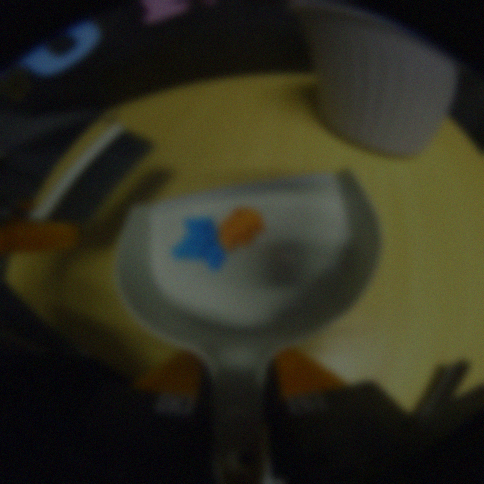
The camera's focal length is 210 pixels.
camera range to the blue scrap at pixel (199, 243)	7.3 in.
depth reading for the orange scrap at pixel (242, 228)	7.0 in.
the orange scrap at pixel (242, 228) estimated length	1.8 in.
